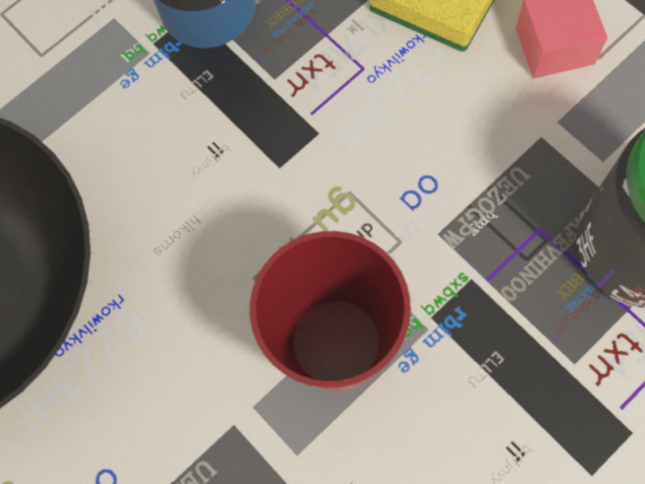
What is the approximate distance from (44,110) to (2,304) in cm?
12.1

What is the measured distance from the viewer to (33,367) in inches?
17.94

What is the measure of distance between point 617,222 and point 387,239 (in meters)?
0.132

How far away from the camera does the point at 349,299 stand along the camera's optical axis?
1.590 feet

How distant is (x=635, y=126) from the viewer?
0.517m

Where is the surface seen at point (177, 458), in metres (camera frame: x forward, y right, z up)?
(0.471, -0.076, -0.114)

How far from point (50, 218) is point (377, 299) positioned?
18.8 centimetres

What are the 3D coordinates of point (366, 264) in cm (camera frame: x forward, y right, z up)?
(43.5, 2.1, -1.1)

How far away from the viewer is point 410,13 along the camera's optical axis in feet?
1.731

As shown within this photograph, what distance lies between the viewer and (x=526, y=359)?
0.478 meters

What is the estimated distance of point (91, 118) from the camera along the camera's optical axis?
0.536 m

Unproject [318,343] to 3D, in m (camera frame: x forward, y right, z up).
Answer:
(0.482, -0.002, -0.055)

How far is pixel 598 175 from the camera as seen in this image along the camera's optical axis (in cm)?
50.9

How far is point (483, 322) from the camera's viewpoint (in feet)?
1.593

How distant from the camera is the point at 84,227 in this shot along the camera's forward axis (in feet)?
1.525
